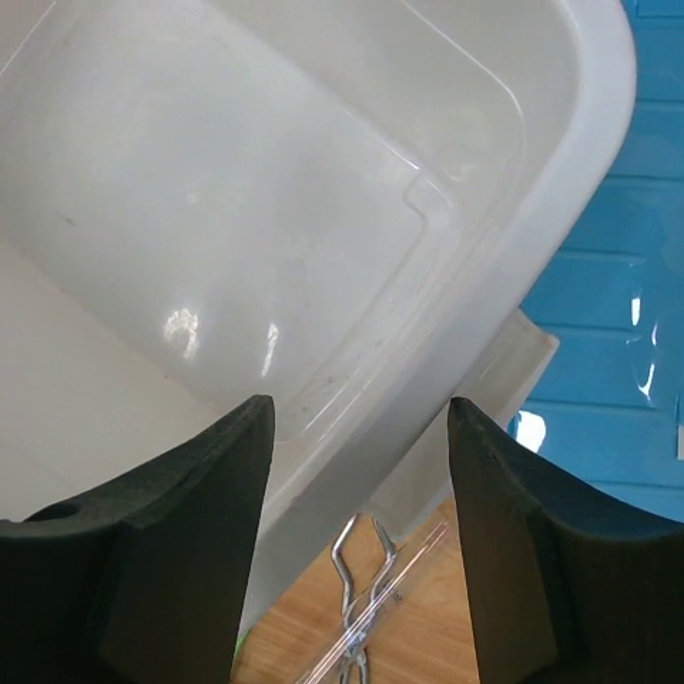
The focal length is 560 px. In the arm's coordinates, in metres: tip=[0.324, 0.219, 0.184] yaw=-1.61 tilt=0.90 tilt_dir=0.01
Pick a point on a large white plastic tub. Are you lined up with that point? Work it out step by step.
Large white plastic tub: at (205, 203)
Going straight down, the gripper lands at: (359, 411)
Offset right in the picture ≈ -0.104 m
Offset up in the picture ≈ 0.102 m
Picture right, in the arm's axes = (cos(yaw), sin(yaw)) = (cos(-1.61), sin(-1.61)) = (-0.039, -0.999)
Picture up, in the arm's axes = (-sin(yaw), cos(yaw)) = (0.999, -0.039)
Move = offset right × picture right + offset up × picture up = -0.104 × (-0.039, -0.999) + 0.102 × (0.999, -0.039) = (0.106, 0.100) m
Target = tip + move = (0.324, 0.219) + (0.106, 0.100) = (0.430, 0.319) m
Distance to move = √(0.106² + 0.100²) = 0.146 m
Lined up (within 0.02 m)? 0.146 ≥ 0.02, so no
